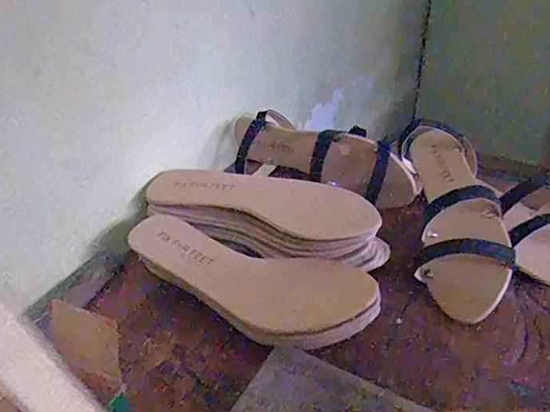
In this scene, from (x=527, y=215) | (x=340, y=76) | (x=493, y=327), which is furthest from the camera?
(x=340, y=76)

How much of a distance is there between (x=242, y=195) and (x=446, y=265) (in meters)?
0.20

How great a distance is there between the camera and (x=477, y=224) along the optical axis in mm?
452

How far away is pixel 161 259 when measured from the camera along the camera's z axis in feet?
1.46

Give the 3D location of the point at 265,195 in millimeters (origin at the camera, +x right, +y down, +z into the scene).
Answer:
(-9, -10, 465)

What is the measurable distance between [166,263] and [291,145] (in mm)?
208

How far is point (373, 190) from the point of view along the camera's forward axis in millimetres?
504

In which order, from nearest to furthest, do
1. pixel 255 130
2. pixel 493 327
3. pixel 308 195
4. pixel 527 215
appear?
1. pixel 493 327
2. pixel 308 195
3. pixel 527 215
4. pixel 255 130

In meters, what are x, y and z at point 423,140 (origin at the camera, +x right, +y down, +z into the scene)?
(0.162, -0.071, 0.534)

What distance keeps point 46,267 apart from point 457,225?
37.1cm

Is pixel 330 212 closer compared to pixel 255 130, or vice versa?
pixel 330 212

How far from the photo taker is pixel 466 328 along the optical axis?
15.85 inches

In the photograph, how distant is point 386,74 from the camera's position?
87.5 cm

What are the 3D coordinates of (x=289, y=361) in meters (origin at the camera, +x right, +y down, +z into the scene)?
(0.011, 0.115, 0.371)

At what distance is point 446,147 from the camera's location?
0.53m

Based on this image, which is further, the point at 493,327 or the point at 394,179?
the point at 394,179

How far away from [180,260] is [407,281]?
0.20 metres

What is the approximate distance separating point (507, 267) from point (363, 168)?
6.56 inches

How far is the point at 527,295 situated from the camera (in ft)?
1.40

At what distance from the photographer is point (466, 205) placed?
0.45 metres

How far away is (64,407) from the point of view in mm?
187

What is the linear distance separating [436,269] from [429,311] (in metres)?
0.04
